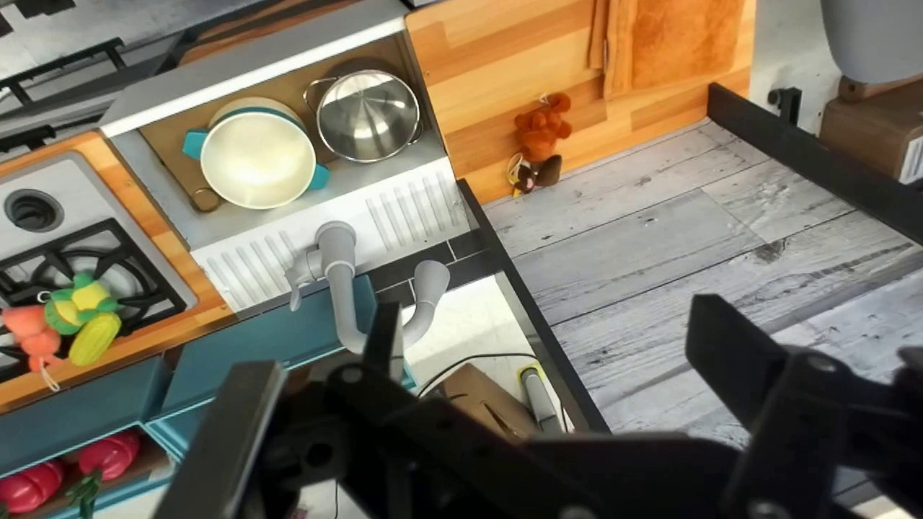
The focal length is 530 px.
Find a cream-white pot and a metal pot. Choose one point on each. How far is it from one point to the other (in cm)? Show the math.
Cream-white pot: pixel (258, 161), depth ≈ 65.9 cm
Metal pot: pixel (368, 114), depth ≈ 64.0 cm
Offset in the image plane ≈ 15.0 cm
Depth offset = 65.9 − 64.0 = 1.9 cm
Total distance = √(offset in the image plane² + depth offset²) = √(15.0² + 1.9²) = 15.1 cm
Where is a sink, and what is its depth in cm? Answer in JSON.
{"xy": [252, 67], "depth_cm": 56.2}
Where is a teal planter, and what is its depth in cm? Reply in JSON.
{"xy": [79, 414], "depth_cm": 57.5}
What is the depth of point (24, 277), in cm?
56.7
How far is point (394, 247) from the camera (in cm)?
68.2
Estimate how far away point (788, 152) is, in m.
0.59
